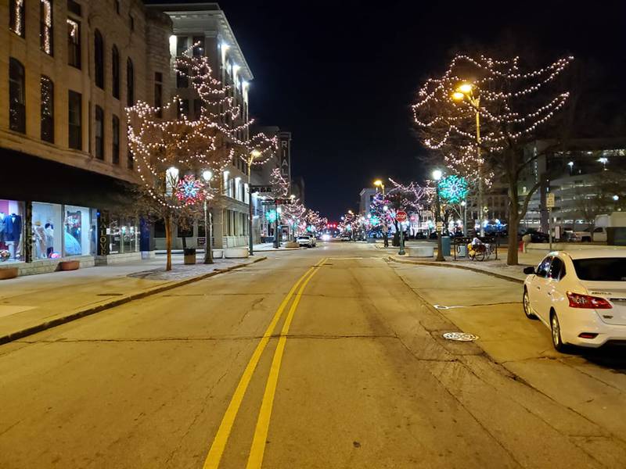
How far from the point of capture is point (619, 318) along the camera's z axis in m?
7.02

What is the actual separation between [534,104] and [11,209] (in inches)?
854

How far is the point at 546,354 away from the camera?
8.02 metres

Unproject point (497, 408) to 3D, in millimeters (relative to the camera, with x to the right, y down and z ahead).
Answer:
(1960, 1852, 5648)

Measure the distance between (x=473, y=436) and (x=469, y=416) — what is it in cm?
57

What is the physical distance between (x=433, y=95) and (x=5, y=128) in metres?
17.6

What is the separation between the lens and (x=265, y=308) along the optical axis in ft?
41.9

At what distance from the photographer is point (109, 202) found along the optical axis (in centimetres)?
2814

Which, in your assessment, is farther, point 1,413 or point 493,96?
point 493,96

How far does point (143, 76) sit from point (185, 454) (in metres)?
33.9

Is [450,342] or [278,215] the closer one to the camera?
[450,342]

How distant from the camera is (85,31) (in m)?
26.5

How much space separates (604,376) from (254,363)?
464 cm

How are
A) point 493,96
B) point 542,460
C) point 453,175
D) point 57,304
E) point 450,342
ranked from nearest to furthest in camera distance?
point 542,460, point 450,342, point 57,304, point 493,96, point 453,175

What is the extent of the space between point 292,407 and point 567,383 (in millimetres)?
3496

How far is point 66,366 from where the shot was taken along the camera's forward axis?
25.1 ft

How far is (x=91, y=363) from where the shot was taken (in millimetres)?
7734

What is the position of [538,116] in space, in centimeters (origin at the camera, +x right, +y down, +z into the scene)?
(943, -492, 2219)

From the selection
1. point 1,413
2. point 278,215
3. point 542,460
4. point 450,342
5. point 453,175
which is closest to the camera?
point 542,460

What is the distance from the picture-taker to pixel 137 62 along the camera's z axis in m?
33.6

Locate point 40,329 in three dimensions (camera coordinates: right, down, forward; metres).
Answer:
(-5.41, 1.89, 10.53)

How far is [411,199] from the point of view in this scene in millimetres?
67312
